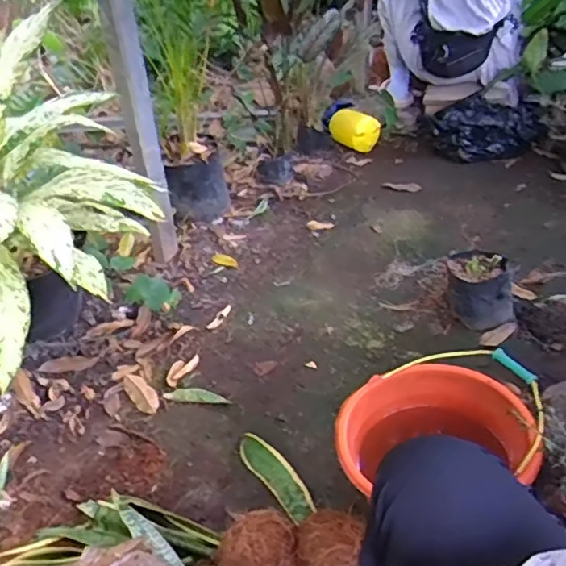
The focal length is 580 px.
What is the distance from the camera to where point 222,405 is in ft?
3.780

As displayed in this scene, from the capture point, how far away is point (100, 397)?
1.219m

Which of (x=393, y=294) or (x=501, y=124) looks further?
(x=501, y=124)

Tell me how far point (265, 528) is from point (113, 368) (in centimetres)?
59.9

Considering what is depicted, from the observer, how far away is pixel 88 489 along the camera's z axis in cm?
104.0

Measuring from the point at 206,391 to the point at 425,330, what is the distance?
0.485 meters

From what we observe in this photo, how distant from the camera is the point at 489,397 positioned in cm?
88.6

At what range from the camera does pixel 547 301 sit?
49.25 inches

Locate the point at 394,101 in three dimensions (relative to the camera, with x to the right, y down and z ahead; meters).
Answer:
(0.435, -0.705, 2.241)

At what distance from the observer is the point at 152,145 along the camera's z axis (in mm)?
1342

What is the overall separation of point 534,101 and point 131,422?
154.9 centimetres

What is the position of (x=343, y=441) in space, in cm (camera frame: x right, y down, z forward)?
(8.9, 23.4, 84.9)

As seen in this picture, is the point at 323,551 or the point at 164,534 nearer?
the point at 323,551

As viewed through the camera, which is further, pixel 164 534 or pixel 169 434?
pixel 169 434

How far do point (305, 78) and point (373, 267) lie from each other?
76.9cm

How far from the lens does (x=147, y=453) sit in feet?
3.560

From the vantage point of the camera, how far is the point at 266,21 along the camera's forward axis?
153.7cm

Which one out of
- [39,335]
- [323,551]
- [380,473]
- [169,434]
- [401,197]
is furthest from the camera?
[401,197]

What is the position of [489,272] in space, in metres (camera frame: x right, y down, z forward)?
(0.428, -0.021, 1.197)

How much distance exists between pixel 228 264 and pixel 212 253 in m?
0.068

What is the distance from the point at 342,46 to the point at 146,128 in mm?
864

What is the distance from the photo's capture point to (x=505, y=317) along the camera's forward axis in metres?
1.216

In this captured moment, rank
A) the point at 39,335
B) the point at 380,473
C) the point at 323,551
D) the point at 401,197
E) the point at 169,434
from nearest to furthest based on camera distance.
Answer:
1. the point at 380,473
2. the point at 323,551
3. the point at 169,434
4. the point at 39,335
5. the point at 401,197
